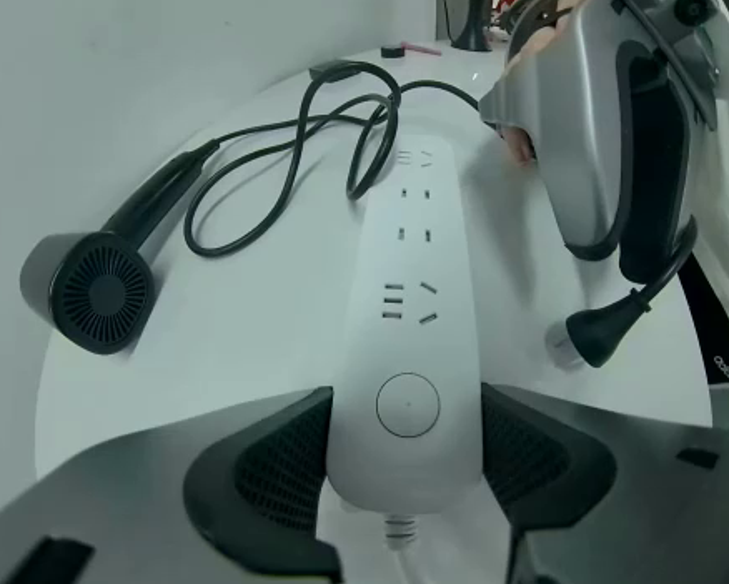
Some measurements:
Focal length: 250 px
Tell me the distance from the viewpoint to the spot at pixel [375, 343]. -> From the look of it, the spot at pixel [375, 343] is 3.8 inches from the camera.
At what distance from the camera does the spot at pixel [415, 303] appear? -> In this image, the depth of the spot at pixel [415, 303] is roughly 3.9 inches.
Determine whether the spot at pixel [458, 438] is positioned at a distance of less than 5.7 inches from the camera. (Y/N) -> Y
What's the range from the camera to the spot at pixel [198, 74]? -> The spot at pixel [198, 74] has a depth from the camera of 9.6 inches.
